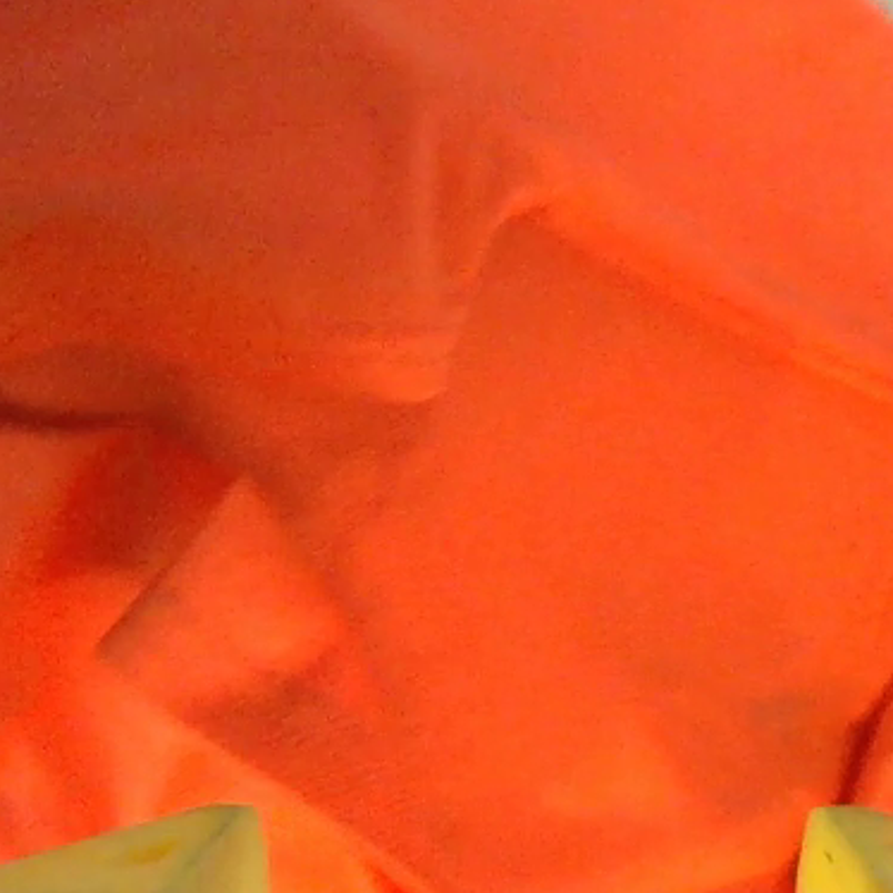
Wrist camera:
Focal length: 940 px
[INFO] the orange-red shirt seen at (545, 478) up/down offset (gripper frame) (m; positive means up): -0.04
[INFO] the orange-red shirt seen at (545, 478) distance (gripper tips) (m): 0.15
